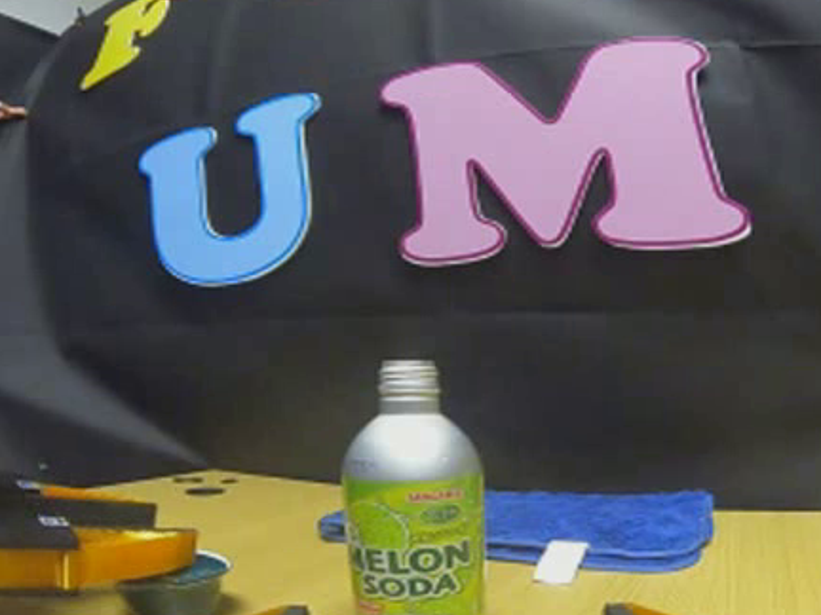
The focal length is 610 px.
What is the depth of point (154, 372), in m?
0.813
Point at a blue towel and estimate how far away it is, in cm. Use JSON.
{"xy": [641, 530], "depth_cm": 48.4}
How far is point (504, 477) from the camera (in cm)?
66.1
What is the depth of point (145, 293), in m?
0.788
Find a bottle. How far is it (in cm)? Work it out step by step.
Position in the image: (413, 469)
Edge pixels: (345, 523), (482, 520)
Size in pixels = √((482 - 345)² + (523 - 520)²) = 137 px
Actual size ≈ 6.1 cm
Depth = focal length · actual size / size in pixels = 610 · 6.1 / 137 = 27.2 cm
